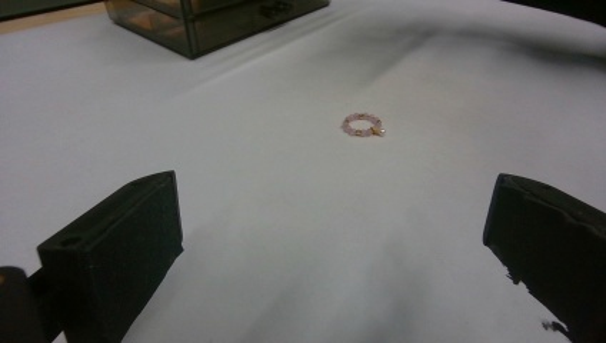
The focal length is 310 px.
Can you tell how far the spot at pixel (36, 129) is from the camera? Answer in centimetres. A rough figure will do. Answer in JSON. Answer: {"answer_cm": 20}
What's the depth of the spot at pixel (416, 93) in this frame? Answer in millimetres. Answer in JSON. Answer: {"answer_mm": 266}
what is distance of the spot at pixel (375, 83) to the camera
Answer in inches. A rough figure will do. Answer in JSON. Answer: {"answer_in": 11}
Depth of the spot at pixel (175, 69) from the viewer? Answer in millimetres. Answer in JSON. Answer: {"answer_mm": 268}
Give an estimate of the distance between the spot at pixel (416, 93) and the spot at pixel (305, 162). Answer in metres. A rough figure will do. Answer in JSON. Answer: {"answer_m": 0.13}
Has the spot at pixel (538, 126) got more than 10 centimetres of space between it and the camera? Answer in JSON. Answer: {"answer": true}
